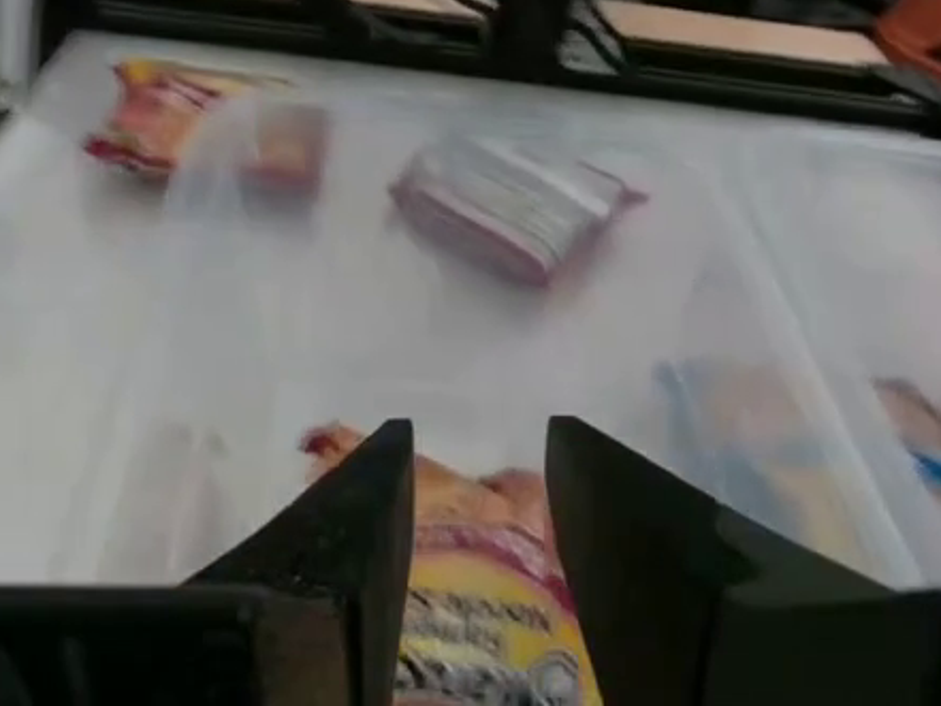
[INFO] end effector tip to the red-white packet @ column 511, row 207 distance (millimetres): 304
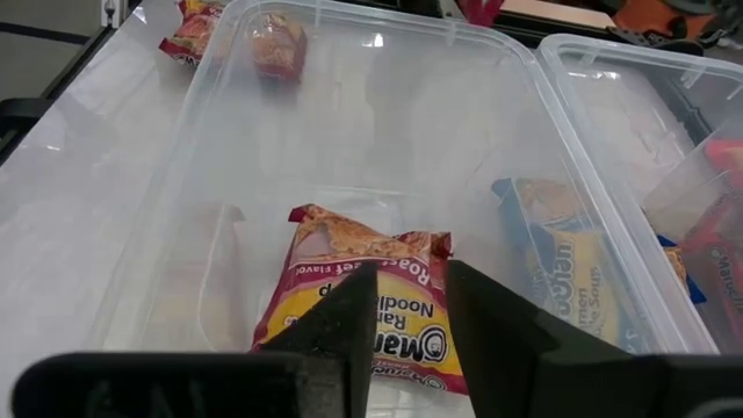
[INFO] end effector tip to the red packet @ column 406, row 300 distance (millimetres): 122
